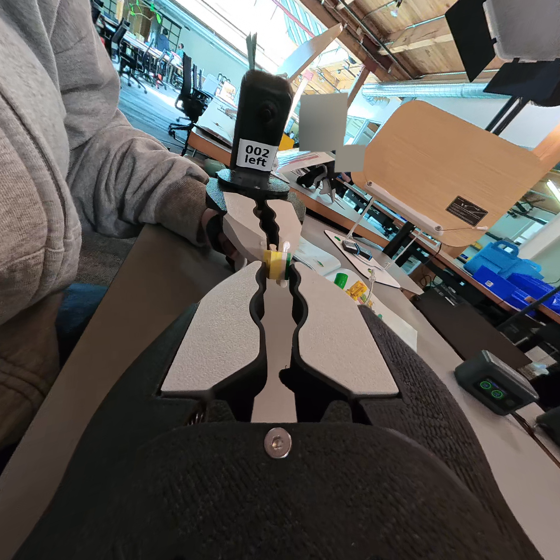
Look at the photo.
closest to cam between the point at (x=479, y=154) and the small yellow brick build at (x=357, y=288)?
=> The small yellow brick build at (x=357, y=288).
